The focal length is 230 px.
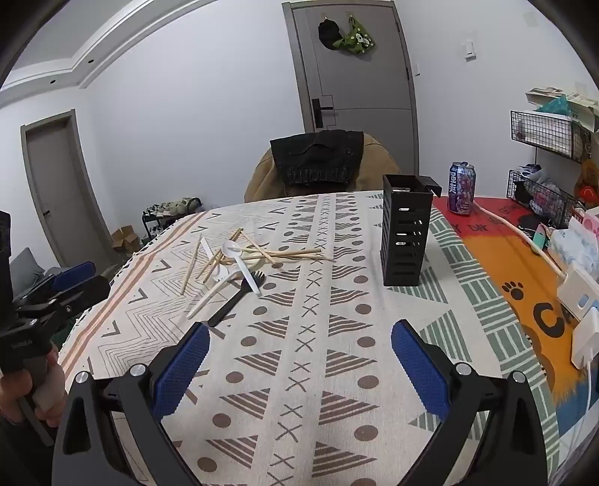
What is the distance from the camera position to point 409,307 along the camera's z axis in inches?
9.42

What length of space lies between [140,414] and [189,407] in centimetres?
17.0

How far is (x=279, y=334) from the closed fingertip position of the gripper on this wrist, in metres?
0.123

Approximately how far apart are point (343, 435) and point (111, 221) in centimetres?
306.9

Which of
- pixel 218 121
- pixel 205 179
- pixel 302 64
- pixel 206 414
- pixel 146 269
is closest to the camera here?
pixel 206 414

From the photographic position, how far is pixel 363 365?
18.9 cm

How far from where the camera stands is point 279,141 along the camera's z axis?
72.9 cm

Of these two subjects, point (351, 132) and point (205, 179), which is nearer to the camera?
point (351, 132)

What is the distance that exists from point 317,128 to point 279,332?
1.679 m

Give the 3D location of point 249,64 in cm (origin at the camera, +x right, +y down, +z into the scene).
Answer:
(-37.8, -147.0, 126.8)

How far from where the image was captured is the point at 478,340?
0.174 meters

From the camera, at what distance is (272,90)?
4.568ft

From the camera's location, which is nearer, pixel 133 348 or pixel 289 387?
pixel 289 387

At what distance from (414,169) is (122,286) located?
1981mm

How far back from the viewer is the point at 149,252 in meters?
0.462

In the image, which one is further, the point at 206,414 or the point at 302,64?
the point at 302,64

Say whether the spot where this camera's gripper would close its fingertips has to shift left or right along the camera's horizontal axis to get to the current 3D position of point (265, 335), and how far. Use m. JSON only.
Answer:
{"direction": "left", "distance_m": 0.038}

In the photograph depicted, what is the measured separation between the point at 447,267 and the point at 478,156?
0.956 metres

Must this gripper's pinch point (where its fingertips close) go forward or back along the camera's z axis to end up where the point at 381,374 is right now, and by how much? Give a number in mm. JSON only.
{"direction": "forward", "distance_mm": 47}

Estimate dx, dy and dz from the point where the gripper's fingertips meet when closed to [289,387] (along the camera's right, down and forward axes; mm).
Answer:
(-10, 81, 53)

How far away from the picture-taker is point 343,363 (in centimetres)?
19.6

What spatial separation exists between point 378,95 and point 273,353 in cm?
182.8

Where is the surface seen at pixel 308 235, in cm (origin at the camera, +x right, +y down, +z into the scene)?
(1.6, -3.8, 41.1)

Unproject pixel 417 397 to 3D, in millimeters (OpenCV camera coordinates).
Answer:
(100, 119, 148)

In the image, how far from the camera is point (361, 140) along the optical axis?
66.3cm

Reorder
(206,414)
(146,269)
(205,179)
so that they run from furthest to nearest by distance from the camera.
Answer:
1. (205,179)
2. (146,269)
3. (206,414)

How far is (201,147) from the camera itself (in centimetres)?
167.0
